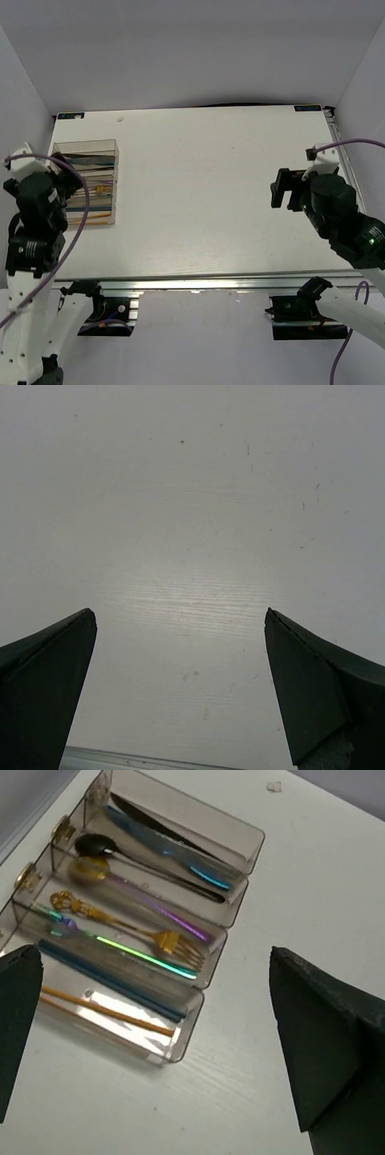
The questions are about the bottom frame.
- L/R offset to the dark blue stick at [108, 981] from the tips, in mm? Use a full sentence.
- Taken left-right from the claw, the dark blue stick at [108, 981] is located 63 millimetres to the left.
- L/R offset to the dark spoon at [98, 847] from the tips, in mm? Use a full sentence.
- Taken left-right from the claw, the dark spoon at [98, 847] is located 88 millimetres to the left.
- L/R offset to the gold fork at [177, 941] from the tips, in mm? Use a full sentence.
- Taken left-right from the claw, the gold fork at [177, 941] is located 14 millimetres to the right.
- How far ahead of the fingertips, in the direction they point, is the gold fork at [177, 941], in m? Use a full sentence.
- Depth-wise, along the approach, the gold fork at [177, 941] lies in front of the fingers by 0.21 metres.
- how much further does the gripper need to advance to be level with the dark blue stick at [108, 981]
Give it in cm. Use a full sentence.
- Along the tool axis, the dark blue stick at [108, 981] sits beyond the tool tip by 15 centimetres.
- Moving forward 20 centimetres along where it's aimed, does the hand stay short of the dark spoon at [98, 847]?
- Yes.
